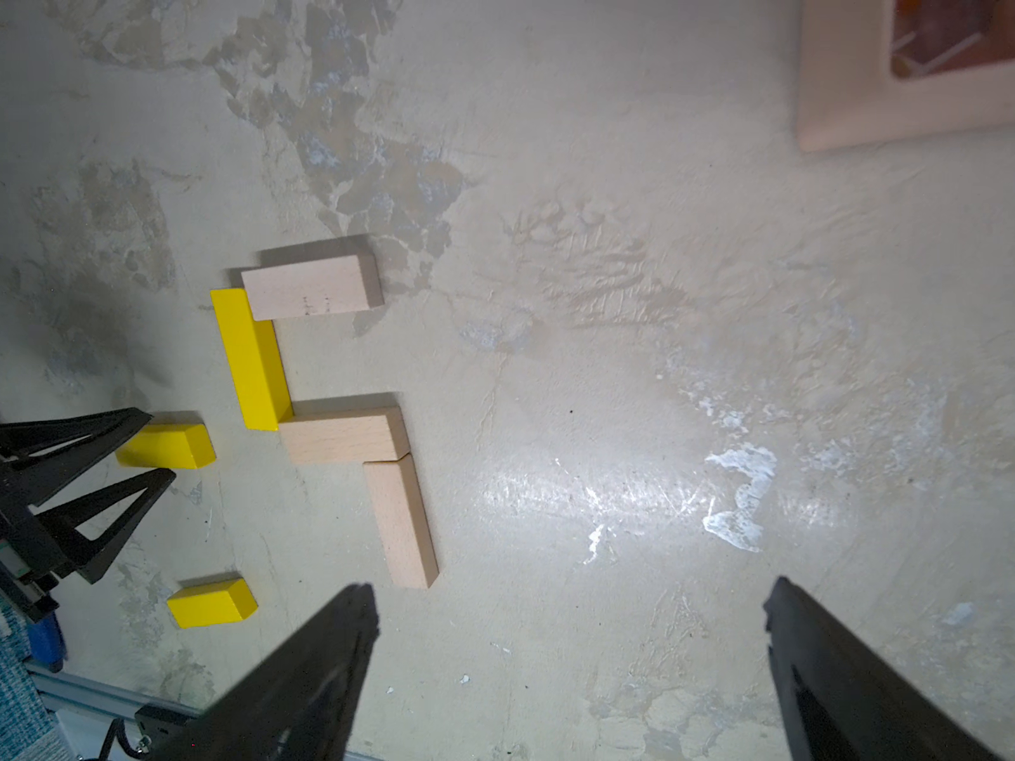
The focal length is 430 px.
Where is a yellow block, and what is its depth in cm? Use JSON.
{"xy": [248, 337], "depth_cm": 27.4}
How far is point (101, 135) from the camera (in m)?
0.283
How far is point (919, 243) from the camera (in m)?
0.186
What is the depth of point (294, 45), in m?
0.235
